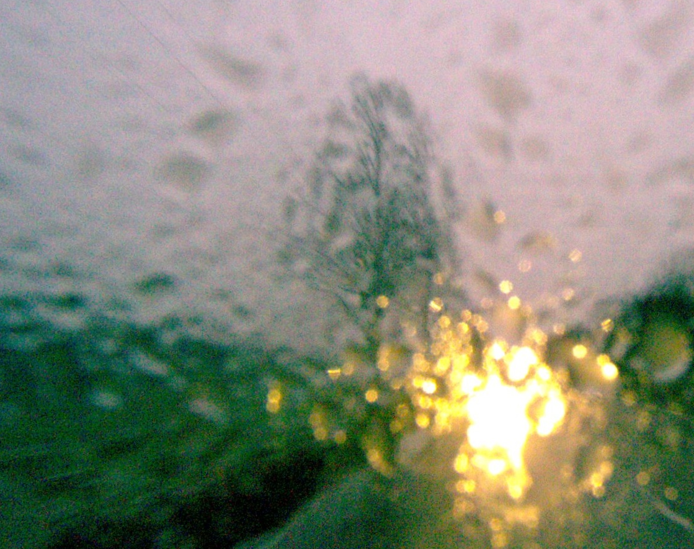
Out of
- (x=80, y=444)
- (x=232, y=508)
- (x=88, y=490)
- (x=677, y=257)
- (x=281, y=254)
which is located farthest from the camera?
(x=677, y=257)

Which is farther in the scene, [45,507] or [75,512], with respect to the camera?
[45,507]

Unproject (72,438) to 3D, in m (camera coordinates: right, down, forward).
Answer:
(-12.60, 8.15, 30.95)

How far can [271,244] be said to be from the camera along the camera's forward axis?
23125 mm

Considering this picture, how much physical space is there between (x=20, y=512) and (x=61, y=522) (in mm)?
1929

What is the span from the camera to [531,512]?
1029 millimetres

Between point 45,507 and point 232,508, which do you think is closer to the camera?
point 232,508

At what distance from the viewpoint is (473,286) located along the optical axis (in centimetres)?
3771

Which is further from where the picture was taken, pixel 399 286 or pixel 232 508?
pixel 399 286

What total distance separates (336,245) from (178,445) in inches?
444

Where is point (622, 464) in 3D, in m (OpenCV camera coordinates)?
(4.50, 3.05, 8.21)

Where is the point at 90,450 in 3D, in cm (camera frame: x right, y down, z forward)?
(-986, 729, 2564)

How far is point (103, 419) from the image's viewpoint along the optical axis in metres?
43.9

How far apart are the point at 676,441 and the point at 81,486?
1614 cm

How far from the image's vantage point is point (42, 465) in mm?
21968

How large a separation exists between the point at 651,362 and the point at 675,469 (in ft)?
109

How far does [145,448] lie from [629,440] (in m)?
20.7

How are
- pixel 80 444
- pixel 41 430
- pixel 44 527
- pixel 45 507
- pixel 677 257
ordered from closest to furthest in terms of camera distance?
pixel 44 527 → pixel 45 507 → pixel 80 444 → pixel 677 257 → pixel 41 430

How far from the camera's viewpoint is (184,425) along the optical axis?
36.9 m

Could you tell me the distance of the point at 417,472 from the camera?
887 centimetres

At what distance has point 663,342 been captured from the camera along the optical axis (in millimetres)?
31157

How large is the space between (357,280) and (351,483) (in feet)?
55.9

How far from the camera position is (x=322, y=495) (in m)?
7.85
